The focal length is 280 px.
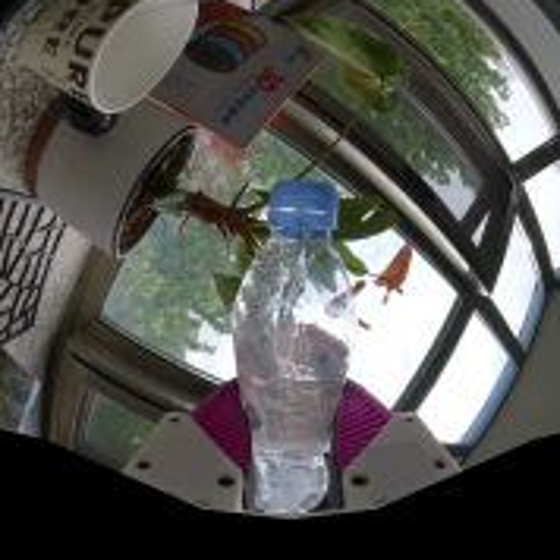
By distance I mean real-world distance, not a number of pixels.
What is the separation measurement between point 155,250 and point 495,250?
1120 millimetres

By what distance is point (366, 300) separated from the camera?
782 millimetres

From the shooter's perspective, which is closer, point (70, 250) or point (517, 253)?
point (70, 250)

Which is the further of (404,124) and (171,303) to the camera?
(404,124)

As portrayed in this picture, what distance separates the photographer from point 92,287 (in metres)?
0.555

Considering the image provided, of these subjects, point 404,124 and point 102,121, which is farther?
point 404,124

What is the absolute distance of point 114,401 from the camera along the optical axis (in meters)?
0.516

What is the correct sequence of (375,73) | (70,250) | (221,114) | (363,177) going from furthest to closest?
(363,177)
(70,250)
(375,73)
(221,114)

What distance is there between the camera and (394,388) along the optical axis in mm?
889

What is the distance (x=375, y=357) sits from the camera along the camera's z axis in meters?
0.833

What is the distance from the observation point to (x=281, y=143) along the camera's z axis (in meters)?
0.641

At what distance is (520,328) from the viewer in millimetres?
1138

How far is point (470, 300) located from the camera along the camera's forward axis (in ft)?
2.969

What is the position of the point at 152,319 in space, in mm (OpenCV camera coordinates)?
(-322, 101, 638)

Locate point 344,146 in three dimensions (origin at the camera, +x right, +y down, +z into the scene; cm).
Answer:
(15.1, -31.5, 58.4)

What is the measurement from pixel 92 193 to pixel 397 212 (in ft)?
2.477

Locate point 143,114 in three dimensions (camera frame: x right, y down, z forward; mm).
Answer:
(-129, -150, 196)

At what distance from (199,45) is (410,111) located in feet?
2.456

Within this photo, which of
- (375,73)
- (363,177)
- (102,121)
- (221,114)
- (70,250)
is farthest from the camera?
(363,177)

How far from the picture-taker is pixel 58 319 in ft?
1.567

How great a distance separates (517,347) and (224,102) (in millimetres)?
1886

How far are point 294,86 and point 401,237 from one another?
2.014ft

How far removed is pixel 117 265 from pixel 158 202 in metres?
0.451
